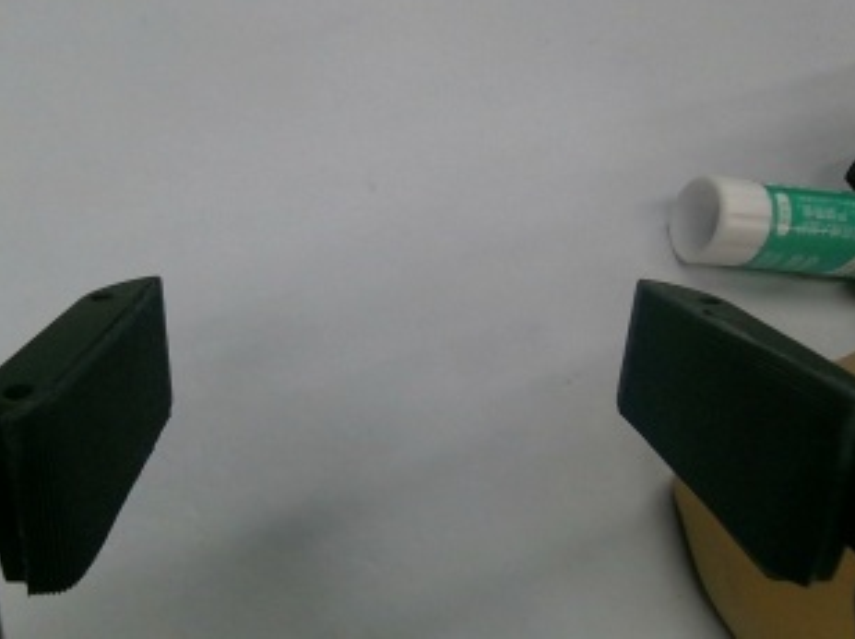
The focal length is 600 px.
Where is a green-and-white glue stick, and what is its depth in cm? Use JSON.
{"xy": [751, 225], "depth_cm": 16.5}
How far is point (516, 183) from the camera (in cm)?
19.2
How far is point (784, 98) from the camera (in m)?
0.23
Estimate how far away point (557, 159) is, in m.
0.20
